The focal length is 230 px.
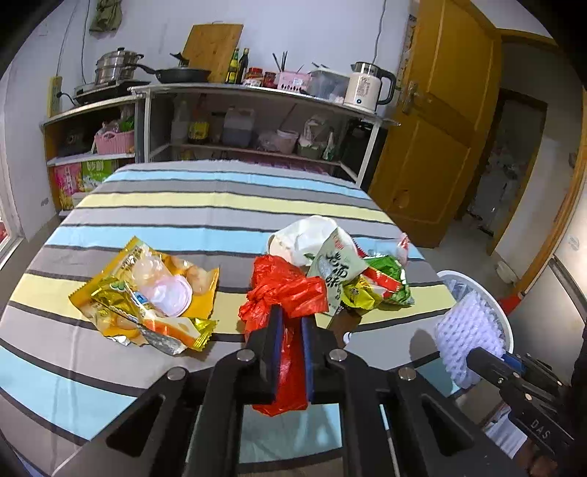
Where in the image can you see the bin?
(503,315)

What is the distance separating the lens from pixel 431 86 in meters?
0.749

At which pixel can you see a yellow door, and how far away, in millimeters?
(440,109), 834 millimeters

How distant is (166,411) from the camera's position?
0.152 feet

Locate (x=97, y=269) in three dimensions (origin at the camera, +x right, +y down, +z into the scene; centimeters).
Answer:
(-20.5, 1.9, 17.5)

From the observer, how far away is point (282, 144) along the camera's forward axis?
1.113 meters

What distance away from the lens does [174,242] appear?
23.7 cm

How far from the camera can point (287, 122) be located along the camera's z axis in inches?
46.58

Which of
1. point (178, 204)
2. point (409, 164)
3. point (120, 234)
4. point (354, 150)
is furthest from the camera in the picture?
point (354, 150)

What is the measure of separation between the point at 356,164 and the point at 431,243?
0.890m

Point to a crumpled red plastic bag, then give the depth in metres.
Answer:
[282, 289], 0.120 metres

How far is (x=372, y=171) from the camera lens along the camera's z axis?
111.0 cm

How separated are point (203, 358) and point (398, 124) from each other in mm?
1081

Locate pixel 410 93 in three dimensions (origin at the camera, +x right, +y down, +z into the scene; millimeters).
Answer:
(589, -775, 781)

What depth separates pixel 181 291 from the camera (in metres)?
0.176

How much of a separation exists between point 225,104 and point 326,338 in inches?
50.53

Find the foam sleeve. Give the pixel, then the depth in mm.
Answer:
(466, 330), 128 mm

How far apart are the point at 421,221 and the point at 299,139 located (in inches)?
36.99

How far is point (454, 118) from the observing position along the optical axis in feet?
2.831

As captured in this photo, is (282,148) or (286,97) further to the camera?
(282,148)

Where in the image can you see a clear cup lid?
(146, 293)

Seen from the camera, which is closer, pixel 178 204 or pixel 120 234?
pixel 120 234
